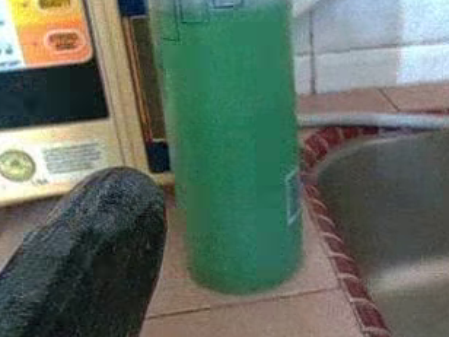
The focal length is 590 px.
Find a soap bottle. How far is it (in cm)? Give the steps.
Location: (228, 146)
Endpoints: (153, 54), (293, 50)
Span in the image = sqrt((293 - 153)^2 + (54 - 50)^2) = 140 px
True span ≈ 5.5 cm
Distance = focal length * true span / span in the image = 590 * 5.5 / 140 = 23.2 cm
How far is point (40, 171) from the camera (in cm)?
30.3
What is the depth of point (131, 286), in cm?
8.6
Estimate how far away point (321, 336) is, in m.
0.251
